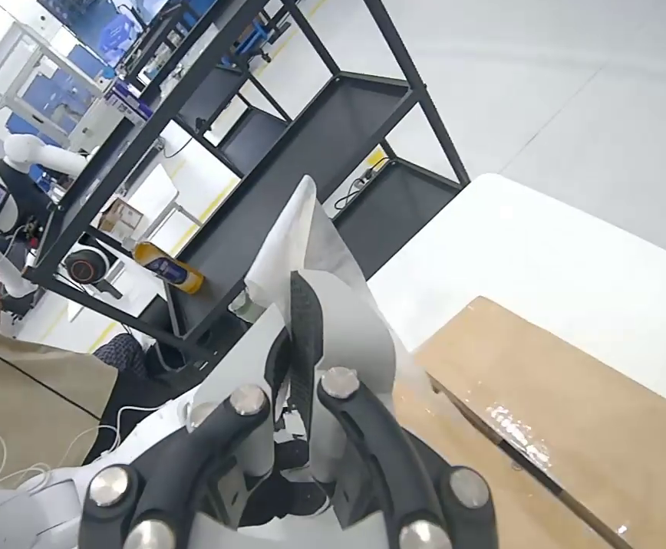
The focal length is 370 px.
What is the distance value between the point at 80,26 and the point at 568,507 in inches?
183.19

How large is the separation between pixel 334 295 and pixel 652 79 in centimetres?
169.3

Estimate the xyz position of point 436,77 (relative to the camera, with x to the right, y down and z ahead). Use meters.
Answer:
(0.517, -0.976, 1.893)

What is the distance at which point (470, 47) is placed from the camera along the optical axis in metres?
1.86

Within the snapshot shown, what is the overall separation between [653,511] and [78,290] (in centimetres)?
82.2

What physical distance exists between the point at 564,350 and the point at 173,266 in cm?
78.0

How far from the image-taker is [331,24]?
3020mm

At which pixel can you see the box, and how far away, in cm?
(591, 456), 30.8 cm

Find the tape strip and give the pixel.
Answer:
(304, 237)

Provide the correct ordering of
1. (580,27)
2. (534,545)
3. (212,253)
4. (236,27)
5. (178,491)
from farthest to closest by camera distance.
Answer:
(580,27) → (212,253) → (236,27) → (534,545) → (178,491)

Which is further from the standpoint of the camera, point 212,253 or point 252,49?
point 252,49

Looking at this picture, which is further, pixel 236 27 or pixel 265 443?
pixel 236 27

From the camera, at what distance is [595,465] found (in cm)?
30.3

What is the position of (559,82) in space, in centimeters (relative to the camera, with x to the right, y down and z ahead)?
(87.2, -72.9, 144.4)

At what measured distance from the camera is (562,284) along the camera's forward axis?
1.879 feet

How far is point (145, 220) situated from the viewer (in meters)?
1.82

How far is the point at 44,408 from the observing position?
2.058 feet

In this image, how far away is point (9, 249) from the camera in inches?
50.44

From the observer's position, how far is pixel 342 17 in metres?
2.97
